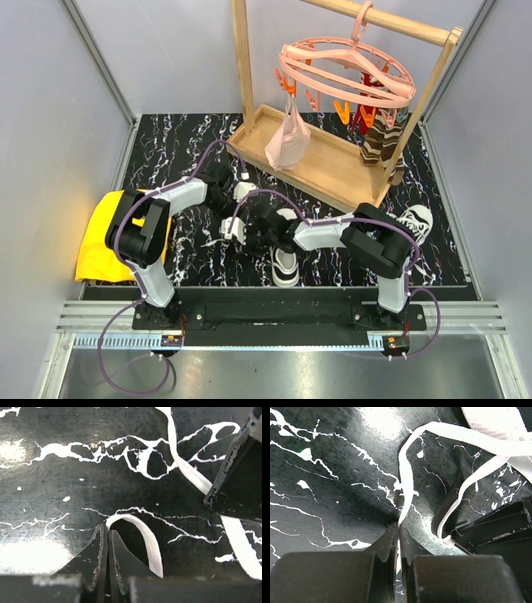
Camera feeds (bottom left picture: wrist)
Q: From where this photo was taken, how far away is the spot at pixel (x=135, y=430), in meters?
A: 0.157 m
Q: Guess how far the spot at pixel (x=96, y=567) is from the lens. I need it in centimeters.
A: 9.0 cm
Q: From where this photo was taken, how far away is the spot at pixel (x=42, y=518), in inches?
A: 5.9 in
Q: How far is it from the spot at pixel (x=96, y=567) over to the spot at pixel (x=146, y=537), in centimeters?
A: 7.0 cm
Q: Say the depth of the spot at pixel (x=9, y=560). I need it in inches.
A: 5.7 in
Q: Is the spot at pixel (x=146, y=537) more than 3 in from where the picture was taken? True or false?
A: true
